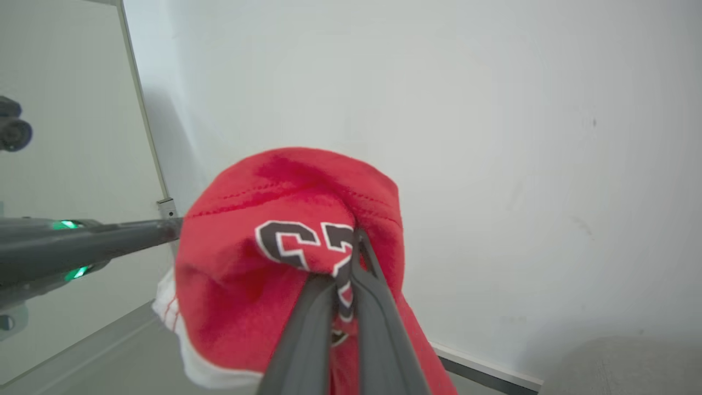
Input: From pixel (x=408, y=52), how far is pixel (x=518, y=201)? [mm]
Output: 329 mm.
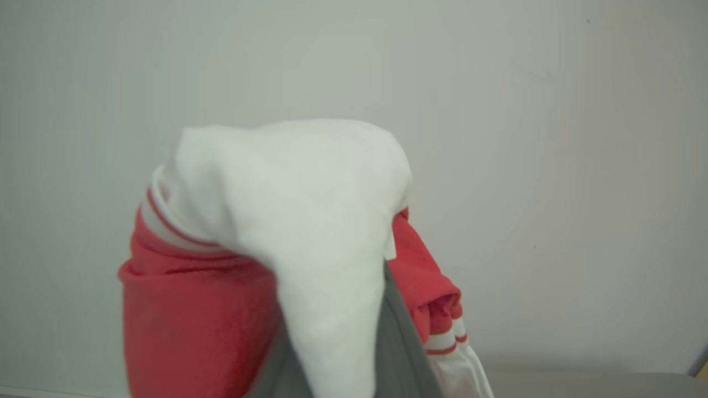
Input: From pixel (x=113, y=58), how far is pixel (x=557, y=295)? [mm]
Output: 818 mm.
